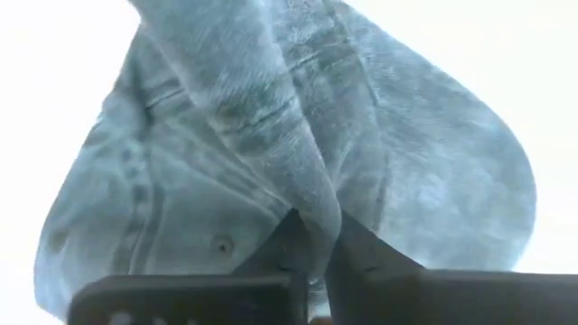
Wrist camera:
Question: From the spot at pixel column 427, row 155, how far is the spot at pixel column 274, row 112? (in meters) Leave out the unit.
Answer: 0.063

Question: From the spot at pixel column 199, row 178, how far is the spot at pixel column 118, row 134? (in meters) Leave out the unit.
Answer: 0.033

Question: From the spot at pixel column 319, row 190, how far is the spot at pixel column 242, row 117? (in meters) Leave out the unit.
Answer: 0.033

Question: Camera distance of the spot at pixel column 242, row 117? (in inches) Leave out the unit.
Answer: 3.6

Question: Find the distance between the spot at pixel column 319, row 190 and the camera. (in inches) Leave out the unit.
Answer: 3.7

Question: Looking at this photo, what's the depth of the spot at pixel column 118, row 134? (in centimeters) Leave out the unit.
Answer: 10.6

